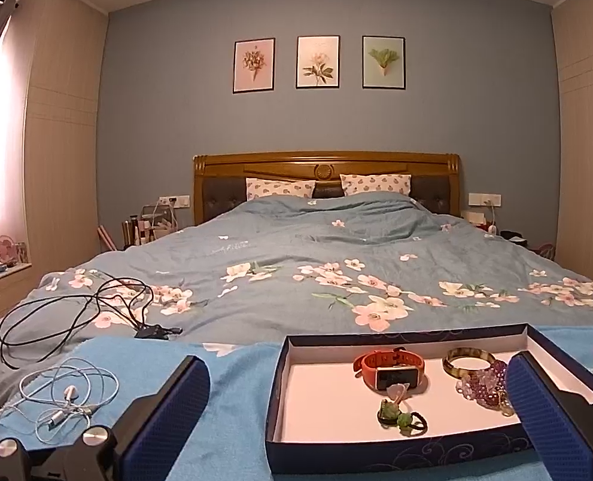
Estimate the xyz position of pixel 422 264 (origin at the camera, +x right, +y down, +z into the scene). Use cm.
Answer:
(41.4, 8.0, 116.5)

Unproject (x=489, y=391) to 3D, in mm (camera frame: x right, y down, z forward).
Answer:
(176, 143, 290)

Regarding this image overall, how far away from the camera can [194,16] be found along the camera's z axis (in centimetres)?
236.1

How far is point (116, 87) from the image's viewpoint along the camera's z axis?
252.0 centimetres

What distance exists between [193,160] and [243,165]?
1.357 ft

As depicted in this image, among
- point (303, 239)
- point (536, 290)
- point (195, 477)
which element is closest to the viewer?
point (195, 477)

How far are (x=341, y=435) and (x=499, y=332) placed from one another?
0.243 meters

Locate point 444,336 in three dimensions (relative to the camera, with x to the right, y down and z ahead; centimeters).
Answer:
(16.8, 11.1, 39.0)

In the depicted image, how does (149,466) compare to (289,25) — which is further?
(289,25)

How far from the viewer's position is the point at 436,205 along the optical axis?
2255 mm

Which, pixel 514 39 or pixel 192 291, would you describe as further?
pixel 514 39

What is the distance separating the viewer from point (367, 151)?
2.379m

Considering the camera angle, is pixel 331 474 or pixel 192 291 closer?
pixel 331 474

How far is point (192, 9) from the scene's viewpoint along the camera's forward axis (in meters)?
2.353

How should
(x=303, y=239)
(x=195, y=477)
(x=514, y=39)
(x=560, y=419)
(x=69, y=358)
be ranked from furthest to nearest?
(x=514, y=39), (x=303, y=239), (x=69, y=358), (x=195, y=477), (x=560, y=419)

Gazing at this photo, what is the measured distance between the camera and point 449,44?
217.8 centimetres

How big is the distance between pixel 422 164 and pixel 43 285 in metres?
2.182

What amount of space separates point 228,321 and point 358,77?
214.1cm

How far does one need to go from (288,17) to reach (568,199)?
2417mm

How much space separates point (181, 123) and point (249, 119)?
0.516 m

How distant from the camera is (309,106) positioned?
2378 mm

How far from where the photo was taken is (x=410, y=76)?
2256mm

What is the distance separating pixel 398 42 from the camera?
2223 mm
